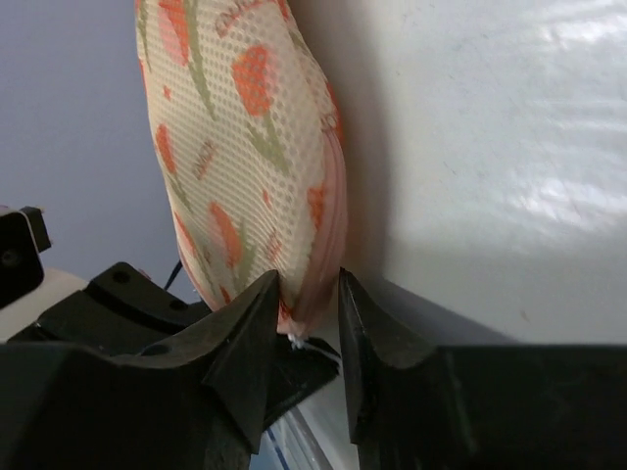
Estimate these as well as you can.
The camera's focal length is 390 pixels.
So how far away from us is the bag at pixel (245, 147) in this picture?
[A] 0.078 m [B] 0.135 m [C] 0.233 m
B
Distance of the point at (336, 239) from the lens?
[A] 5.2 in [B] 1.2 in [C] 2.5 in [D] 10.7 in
A
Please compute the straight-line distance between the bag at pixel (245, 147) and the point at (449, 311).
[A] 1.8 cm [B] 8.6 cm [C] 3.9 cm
B
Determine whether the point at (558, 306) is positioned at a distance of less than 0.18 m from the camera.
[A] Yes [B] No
A
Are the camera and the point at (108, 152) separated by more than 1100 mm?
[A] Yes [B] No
B
